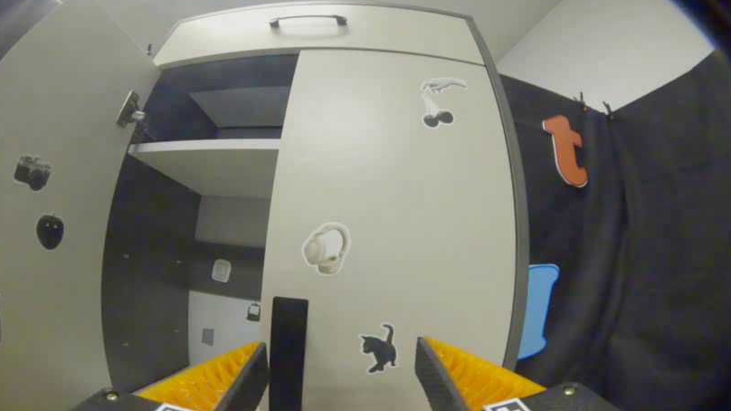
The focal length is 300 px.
<question>Which is further into the scene, the spot at <146, 303> or the spot at <210, 352>? Answer in a sentence.</question>
<answer>The spot at <210, 352> is the farther one.</answer>
<question>Camera-to-spot at <142, 123> range? Answer in a sentence.</question>
<answer>It's about 30.9 centimeters away.</answer>
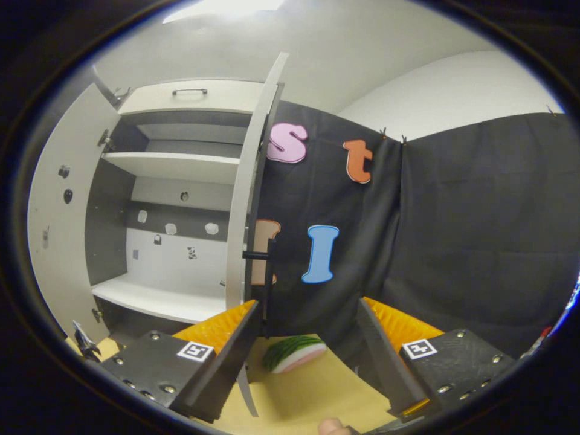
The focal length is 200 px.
<question>Which is further into the scene, the spot at <261, 120> or the spot at <221, 133>? Answer in a sentence.</question>
<answer>The spot at <221, 133> is the farther one.</answer>
<question>Camera-to-spot at <425, 165> range? Answer in a sentence.</question>
<answer>It's about 82.4 centimeters away.</answer>
